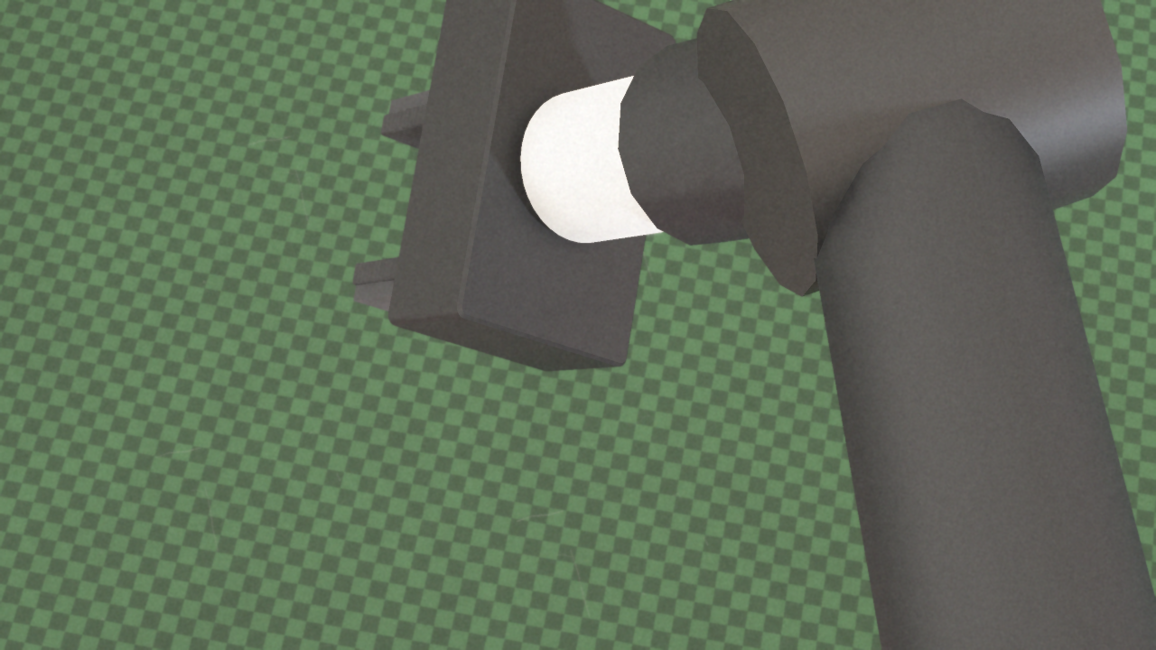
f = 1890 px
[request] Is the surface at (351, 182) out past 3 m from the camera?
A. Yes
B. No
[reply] B
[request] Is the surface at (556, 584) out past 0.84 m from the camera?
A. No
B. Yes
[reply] B
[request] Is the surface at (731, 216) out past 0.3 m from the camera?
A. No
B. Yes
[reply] B
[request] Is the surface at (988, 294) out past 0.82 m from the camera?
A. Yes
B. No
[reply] B
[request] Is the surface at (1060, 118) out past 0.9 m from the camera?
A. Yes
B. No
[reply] B
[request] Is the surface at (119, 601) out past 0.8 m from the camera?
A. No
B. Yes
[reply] B
